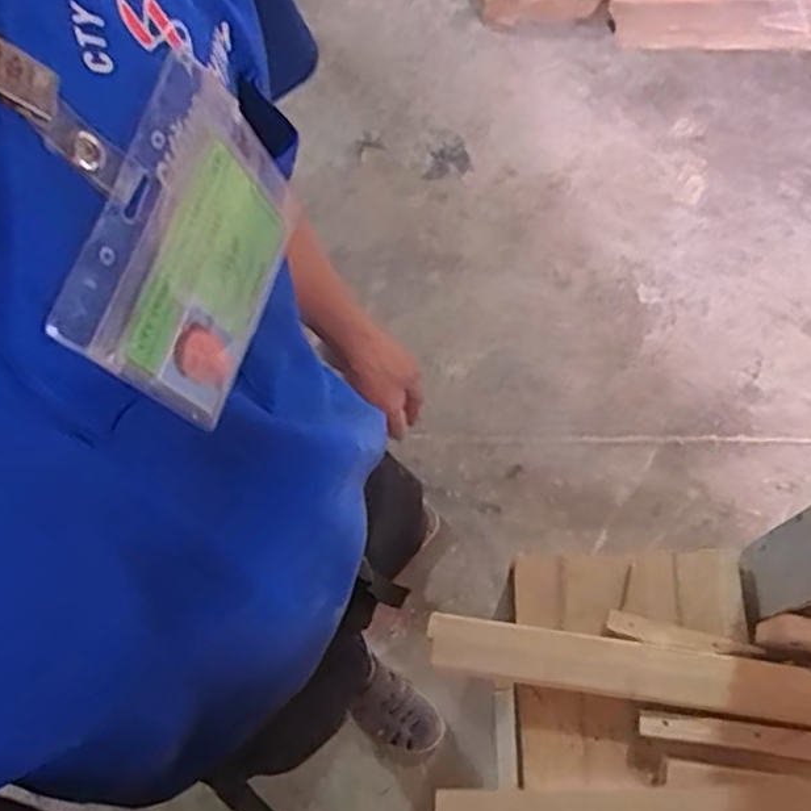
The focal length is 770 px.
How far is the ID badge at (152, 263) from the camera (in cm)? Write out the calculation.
Opposite edges: (232, 93), (105, 371)
Physical size: about 10.5 cm
Size in the image = sqrt((232 - 105)^2 + (371 - 93)^2) = 306 px
Distance = focal length * physical size / size in the image = 770 * 10.5 / 306 = 26.4 cm
